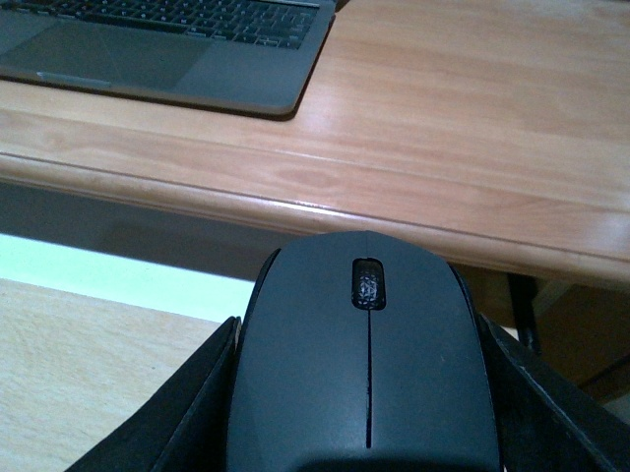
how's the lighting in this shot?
it's a bit dim and uneven, with some shadowy areas.
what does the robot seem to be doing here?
moving a computer mouse
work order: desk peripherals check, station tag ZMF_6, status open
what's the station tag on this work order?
the station tag is ZMF_6.
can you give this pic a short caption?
gripper at work by a wooden desk
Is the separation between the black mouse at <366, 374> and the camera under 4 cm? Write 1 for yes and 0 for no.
0
